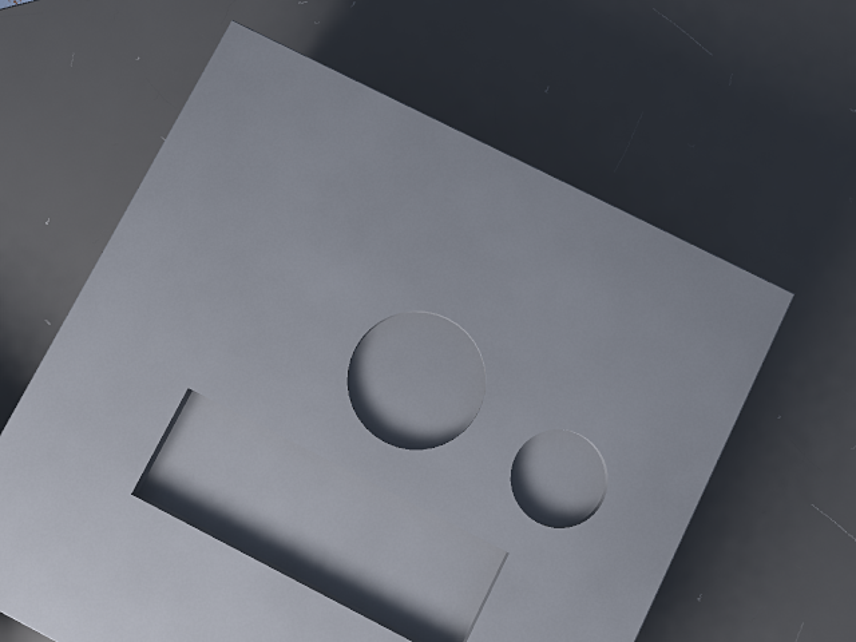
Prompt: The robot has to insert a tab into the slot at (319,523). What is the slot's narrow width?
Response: Roughly 3.8 centimeters.

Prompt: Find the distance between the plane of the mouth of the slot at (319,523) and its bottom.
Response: Roughly 0.7 centimeters.

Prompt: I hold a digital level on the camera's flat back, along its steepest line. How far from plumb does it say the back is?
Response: Roughly 83°.

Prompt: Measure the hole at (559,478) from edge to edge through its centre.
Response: Roughly 3.1 centimeters.

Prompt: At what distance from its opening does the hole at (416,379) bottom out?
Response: Roughly 0.4 centimeters.

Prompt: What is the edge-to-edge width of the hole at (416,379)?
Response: Roughly 4.5 centimeters.

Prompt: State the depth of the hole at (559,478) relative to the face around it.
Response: Roughly 0.5 centimeters.

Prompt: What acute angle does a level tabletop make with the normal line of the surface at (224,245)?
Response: Roughly 90°.

